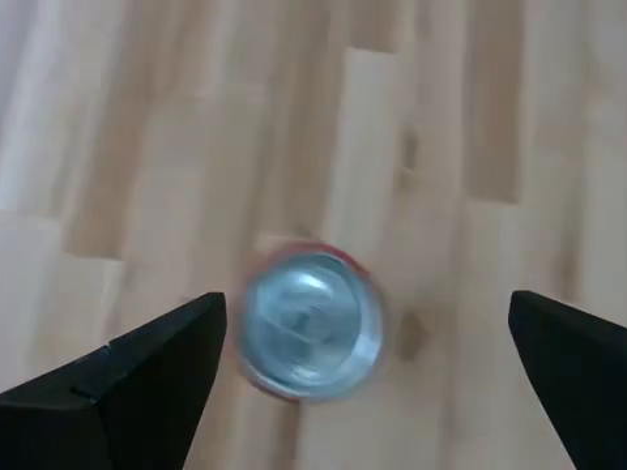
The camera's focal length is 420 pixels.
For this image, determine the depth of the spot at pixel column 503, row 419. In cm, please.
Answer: 26.7
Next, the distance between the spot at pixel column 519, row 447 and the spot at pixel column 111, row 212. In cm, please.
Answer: 30.7
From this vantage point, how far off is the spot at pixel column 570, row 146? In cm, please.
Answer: 29.9
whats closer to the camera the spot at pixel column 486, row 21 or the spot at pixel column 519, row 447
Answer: spot at pixel column 519, row 447
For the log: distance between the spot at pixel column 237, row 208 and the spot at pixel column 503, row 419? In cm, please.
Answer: 22.4
